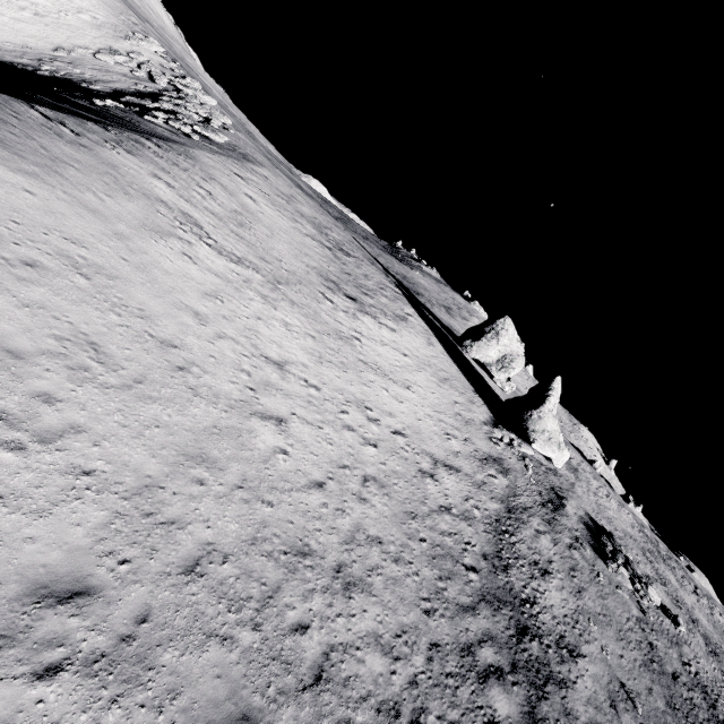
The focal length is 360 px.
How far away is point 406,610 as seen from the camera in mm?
12211

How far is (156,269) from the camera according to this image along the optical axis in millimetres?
13516

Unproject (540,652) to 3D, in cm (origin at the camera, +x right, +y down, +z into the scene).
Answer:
(737, 1200, 1498)

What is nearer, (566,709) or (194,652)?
(194,652)

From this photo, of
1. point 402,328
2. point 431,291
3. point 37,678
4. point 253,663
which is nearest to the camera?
point 37,678

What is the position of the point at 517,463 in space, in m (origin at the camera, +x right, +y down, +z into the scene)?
(11.84, 7.70, 27.55)

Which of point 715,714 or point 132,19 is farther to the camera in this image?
point 132,19

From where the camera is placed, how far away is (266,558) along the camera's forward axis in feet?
32.2

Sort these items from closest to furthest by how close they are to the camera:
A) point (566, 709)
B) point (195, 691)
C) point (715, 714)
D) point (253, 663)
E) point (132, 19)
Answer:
point (195, 691), point (253, 663), point (566, 709), point (715, 714), point (132, 19)

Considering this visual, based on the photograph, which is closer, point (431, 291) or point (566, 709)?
point (566, 709)

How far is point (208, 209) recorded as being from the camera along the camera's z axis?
19.5 metres

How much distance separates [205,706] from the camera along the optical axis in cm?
679

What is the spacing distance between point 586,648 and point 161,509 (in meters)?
20.0

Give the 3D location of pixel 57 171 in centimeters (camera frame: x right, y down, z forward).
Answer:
(-1054, -659, 1252)

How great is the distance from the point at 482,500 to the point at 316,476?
11.9 meters

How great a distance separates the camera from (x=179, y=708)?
6.49 metres

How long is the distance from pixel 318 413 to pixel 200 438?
5.85 m

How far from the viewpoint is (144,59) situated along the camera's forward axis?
1624 inches

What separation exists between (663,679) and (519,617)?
10.3 m

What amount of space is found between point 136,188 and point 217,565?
15466 mm

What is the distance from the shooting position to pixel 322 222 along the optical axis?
122 ft

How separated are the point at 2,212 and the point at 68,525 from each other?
8.92m

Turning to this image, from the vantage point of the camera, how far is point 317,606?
32.9ft
